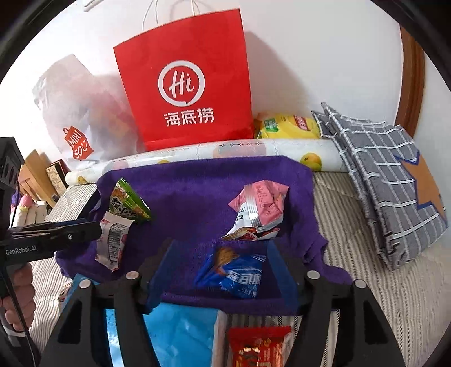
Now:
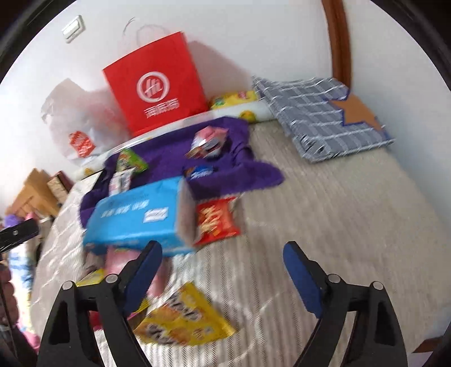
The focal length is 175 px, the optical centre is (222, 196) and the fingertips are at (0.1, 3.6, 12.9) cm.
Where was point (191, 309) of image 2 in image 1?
out of view
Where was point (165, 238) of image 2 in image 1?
out of view
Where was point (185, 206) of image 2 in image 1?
[216, 360]
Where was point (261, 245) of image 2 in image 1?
out of view
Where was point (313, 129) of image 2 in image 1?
[397, 217]
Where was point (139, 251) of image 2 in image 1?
out of view
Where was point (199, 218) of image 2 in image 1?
[229, 355]
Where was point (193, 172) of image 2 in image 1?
[230, 268]
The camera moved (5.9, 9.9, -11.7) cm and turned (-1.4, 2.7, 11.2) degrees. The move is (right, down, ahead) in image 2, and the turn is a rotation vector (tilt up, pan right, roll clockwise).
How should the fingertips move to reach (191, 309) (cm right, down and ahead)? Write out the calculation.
In image 1: out of view, so can't triangulate
Depth by eye ≈ 13.2 cm
Right of the camera ≈ -2.8 cm
Down from the camera ≈ 10.3 cm
Offset = (right, down, depth) - fingertips = (-2.8, 10.3, 13.2) - (0.1, 3.6, 12.9) = (-2.9, 6.7, 0.3) cm
Would closing now pinch that exact spot? no
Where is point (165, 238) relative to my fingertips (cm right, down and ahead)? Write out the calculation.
In image 1: out of view, so can't triangulate
Depth by eye ≈ 16.4 cm
Right of the camera ≈ -5.8 cm
Down from the camera ≈ 4.2 cm
Offset = (right, down, depth) - fingertips = (-5.8, 4.2, 16.4) - (0.1, 3.6, 12.9) = (-5.9, 0.6, 3.5) cm
Would closing now pinch that exact spot? no
